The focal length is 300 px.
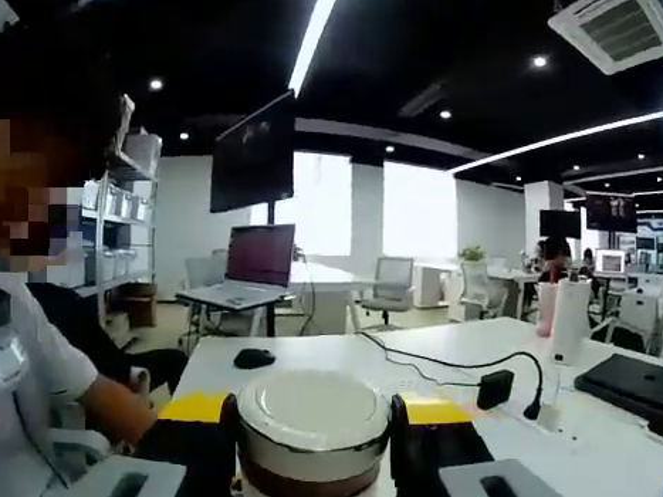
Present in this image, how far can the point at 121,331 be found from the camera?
89.44 inches

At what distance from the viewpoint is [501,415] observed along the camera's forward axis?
1.302 ft

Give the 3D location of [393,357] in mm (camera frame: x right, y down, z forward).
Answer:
(164, 277, 724)

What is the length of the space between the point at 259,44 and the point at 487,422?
3.08 metres

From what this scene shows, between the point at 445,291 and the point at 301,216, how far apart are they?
258.5 centimetres

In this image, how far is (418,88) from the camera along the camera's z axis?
3.08m

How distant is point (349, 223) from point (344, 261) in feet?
2.11

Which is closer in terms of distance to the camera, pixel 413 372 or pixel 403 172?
pixel 413 372

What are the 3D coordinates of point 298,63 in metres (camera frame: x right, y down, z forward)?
(-0.252, -1.597, 2.211)

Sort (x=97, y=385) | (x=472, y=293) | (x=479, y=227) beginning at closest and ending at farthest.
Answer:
(x=97, y=385) < (x=472, y=293) < (x=479, y=227)

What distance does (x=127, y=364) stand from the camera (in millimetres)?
708

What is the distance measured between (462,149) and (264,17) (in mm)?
3691

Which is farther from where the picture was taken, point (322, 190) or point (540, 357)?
point (322, 190)

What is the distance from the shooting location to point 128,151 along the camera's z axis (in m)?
2.67

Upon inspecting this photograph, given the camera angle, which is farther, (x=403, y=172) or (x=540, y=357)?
(x=403, y=172)

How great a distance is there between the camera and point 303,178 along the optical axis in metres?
4.77

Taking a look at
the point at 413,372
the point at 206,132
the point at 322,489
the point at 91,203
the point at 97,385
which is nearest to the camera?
the point at 322,489

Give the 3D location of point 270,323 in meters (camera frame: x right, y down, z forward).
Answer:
(-0.240, 0.296, 1.148)

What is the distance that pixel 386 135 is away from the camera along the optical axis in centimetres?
421.7

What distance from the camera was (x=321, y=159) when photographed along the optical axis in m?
4.89

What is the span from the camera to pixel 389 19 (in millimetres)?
1941

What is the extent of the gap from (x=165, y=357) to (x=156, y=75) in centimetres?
313.6

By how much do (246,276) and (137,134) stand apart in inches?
115.83
